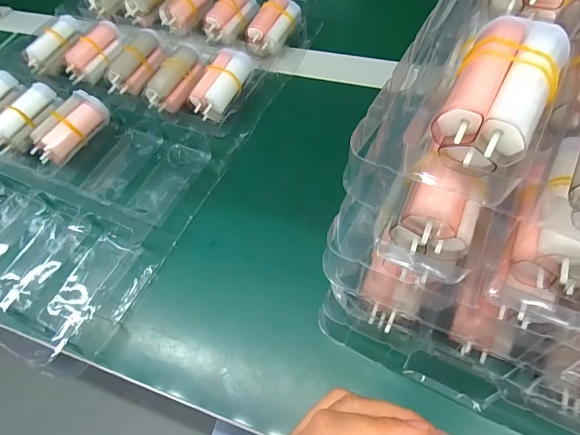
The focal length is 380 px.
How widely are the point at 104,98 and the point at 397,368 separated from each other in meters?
0.355

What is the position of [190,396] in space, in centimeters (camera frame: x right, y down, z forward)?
(-6.1, 11.0, 23.5)

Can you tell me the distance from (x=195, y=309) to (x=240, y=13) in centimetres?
30.3

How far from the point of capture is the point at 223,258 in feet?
0.912

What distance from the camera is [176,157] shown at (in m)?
0.331

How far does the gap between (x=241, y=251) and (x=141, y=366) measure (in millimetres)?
99

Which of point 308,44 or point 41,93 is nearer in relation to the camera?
point 41,93

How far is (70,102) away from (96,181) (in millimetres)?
73

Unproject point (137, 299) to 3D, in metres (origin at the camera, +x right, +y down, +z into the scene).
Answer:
(-0.106, 0.058, 0.268)

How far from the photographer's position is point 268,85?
0.363m

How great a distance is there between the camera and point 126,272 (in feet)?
0.905

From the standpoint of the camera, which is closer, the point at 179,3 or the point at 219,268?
the point at 219,268

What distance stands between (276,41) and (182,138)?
132mm

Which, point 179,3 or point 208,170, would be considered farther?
point 179,3

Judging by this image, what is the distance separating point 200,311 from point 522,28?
235mm

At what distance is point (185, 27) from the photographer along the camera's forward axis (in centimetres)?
40.1

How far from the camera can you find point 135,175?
325mm

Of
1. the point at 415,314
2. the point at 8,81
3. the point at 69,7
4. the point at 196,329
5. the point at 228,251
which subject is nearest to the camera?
the point at 415,314

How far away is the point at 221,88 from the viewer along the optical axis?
0.331 metres

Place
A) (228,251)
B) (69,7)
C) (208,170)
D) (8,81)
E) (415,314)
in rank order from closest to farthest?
(415,314), (228,251), (208,170), (8,81), (69,7)

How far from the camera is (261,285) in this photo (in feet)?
0.873

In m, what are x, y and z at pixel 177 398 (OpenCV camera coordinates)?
(-0.069, 0.111, 0.235)

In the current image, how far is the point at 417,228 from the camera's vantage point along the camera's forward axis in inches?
6.79
